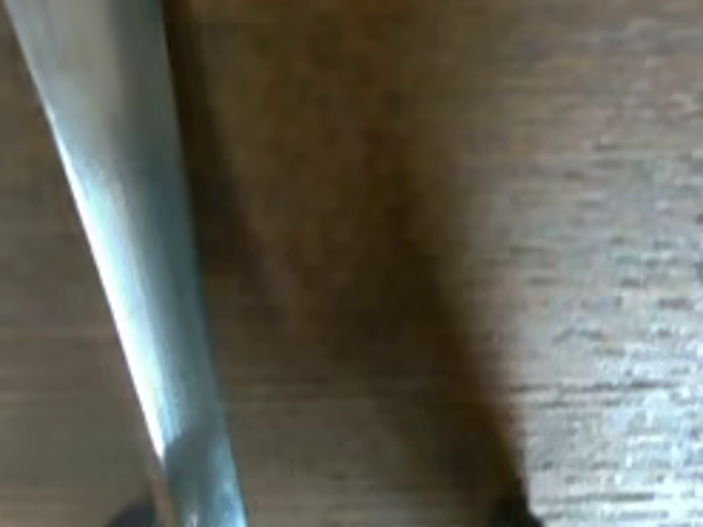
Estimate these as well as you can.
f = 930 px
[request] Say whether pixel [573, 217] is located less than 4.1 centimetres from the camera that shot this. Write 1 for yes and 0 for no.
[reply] 0
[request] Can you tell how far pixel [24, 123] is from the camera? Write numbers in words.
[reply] eight centimetres
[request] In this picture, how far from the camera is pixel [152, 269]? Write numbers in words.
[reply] eight centimetres
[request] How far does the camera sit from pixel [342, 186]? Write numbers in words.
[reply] eight centimetres
